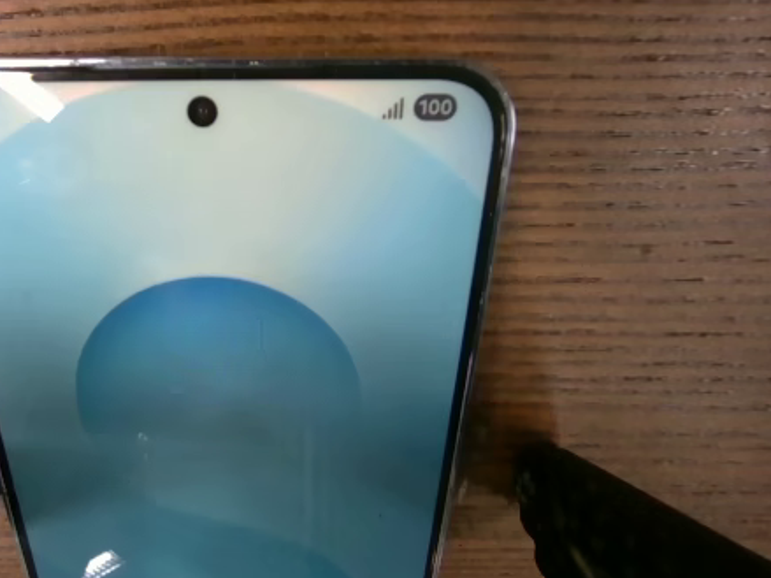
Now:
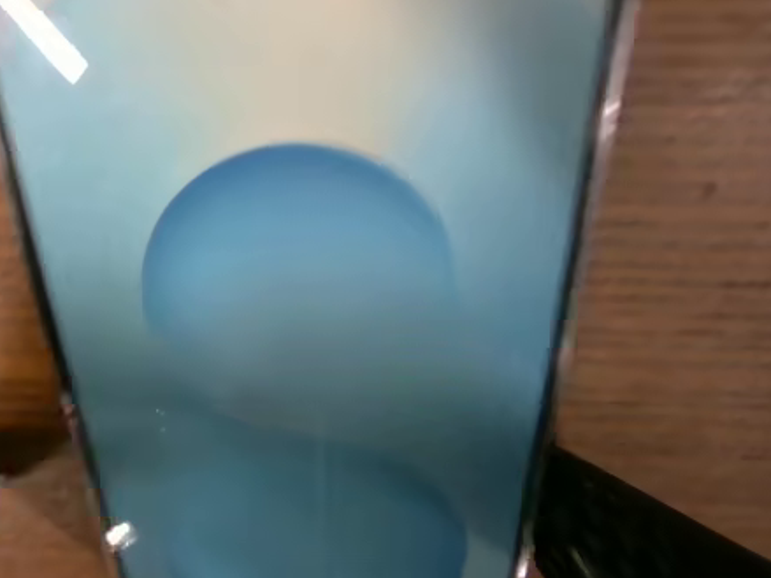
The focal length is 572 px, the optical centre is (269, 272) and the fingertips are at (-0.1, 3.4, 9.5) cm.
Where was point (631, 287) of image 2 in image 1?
[580, 338]
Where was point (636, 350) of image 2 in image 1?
[590, 395]
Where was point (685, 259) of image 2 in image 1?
[627, 313]
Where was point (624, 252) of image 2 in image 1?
[570, 306]
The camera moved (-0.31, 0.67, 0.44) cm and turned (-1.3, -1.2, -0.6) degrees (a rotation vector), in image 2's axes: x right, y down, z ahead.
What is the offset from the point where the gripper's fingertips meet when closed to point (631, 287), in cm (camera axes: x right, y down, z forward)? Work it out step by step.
Same point in image 1: (580, 338)
Lens distortion: small
Corrected for the turn = (580, 338) rotated by (1.3, 1.2, 0.6) degrees = (594, 329)
Disparity in y = 329 − 287 = 42 px
Pixels from centre = 329 − 272 = 57 px
Depth = (focal length × move down − pixels from centre × move ahead) / disparity = (572 × 0.67 − 57 × 0.44) / 42 = (383.24 − 25.08) / 42 = 358.16 / 42 = 8.5 cm
Right of the camera = (x − centre x) × depth / focal length = (631 − 269) × 8.5 / 572 = 5.4 cm
Down from the camera = (y − centre y) × depth / focal length = (287 − 272) × 8.5 / 572 = 0.2 cm
Offset = (right, down, depth) − fingertips = (5.4, 0.2, 8.5) − (-0.1, 3.4, 9.5) = (5.5, -3.2, -1.0) cm
Between the fingers? no
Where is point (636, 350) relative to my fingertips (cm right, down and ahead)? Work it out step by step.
Same point in image 1: (590, 395)
Lens distortion: small
Corrected for the turn = (590, 395) rotated by (1.3, 1.2, 0.6) degrees = (603, 386)
Disparity in y = 386 − 350 = 36 px
Pixels from centre = 386 − 272 = 114 px
Depth = (focal length × move down − pixels from centre × move ahead) / disparity = (572 × 0.67 − 114 × 0.44) / 36 = (383.24 − 50.16) / 36 = 333.08 / 36 = 9.3 cm
Right of the camera = (x − centre x) × depth / focal length = (636 − 269) × 9.3 / 572 = 6.0 cm
Down from the camera = (y − centre y) × depth / focal length = (350 − 272) × 9.3 / 572 = 1.3 cm
Offset = (right, down, depth) − fingertips = (6.0, 1.3, 9.3) − (-0.1, 3.4, 9.5) = (6.1, -2.1, -0.2) cm
Between the fingers? no
